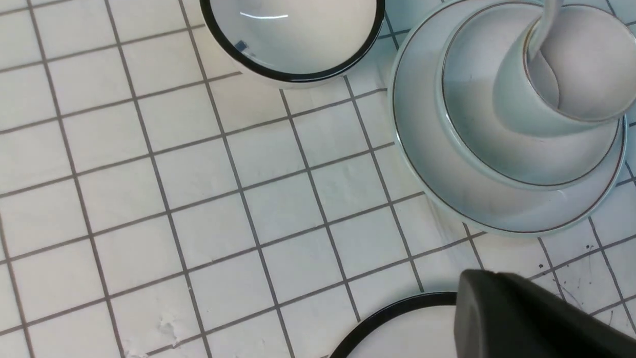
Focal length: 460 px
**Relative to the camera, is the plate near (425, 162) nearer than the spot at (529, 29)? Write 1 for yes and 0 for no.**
0

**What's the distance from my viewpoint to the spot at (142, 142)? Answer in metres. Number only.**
0.300

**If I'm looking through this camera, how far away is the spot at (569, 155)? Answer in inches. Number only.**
11.9

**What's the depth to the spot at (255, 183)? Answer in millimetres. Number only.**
306

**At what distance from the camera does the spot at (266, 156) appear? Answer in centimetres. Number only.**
31.1

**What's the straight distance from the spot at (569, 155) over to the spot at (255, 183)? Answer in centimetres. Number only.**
20.6

